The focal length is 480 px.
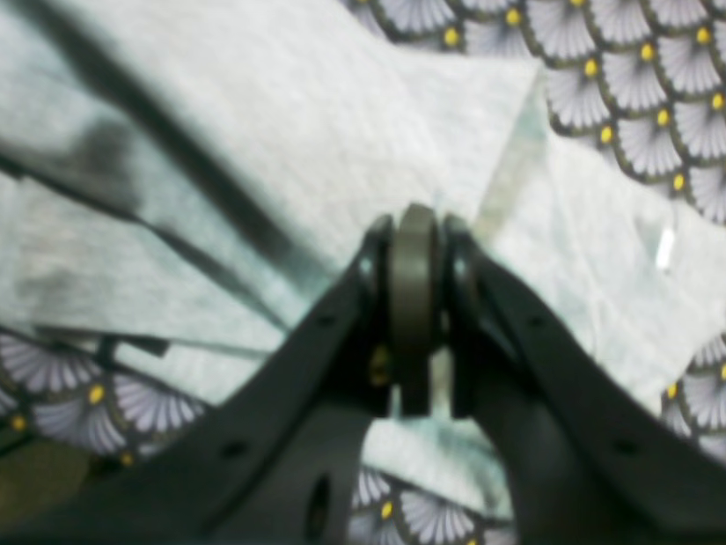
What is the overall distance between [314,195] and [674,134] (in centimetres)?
15.2

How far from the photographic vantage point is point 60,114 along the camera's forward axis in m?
0.186

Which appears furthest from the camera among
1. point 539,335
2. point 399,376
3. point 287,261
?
point 287,261

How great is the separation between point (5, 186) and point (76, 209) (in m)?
0.024

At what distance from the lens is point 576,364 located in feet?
0.226

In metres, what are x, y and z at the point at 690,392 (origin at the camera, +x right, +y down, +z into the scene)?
(0.143, 0.052, 0.190)

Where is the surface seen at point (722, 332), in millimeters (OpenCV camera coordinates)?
(157, 26, 189)

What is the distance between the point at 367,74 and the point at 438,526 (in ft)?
0.593

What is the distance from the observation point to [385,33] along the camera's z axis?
187mm

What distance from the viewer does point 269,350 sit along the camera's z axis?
0.593 ft

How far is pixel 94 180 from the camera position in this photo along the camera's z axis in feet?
0.613

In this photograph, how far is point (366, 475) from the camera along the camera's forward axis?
190mm

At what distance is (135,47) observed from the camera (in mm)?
185

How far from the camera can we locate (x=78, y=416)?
190 millimetres

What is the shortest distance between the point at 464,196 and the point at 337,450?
0.422 ft

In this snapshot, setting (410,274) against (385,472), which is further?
(385,472)

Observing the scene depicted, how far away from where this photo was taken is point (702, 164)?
0.188m

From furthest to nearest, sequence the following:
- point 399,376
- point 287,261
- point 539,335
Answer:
1. point 287,261
2. point 399,376
3. point 539,335

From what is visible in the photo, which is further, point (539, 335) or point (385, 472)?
point (385, 472)

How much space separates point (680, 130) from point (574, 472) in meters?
0.191

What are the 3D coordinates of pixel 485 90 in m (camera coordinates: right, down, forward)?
(0.049, -0.072, 0.187)

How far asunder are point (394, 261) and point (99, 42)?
15.5 cm
